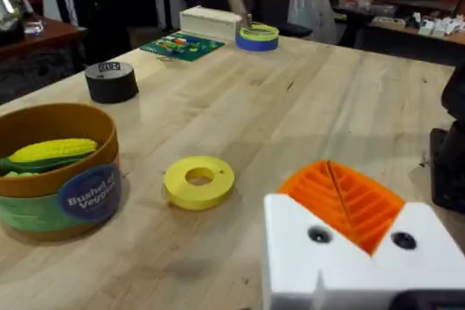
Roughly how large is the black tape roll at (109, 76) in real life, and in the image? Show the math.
Real size: about 8.3 cm
Opposite edges: (88, 87), (134, 77)
Size in pixels = sqrt((134 - 88)^2 + (87 - 77)^2) = 47 px
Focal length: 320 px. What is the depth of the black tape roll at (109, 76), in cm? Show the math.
Depth = focal length * real size / size in pixels = 320 * 8.3 / 47 = 56.5 cm
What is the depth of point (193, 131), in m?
0.52
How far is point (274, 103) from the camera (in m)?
0.62
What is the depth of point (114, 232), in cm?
35.2
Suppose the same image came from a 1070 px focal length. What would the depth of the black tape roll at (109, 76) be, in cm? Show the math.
Depth = focal length * real size / size in pixels = 1070 * 8.3 / 47 = 189.0 cm
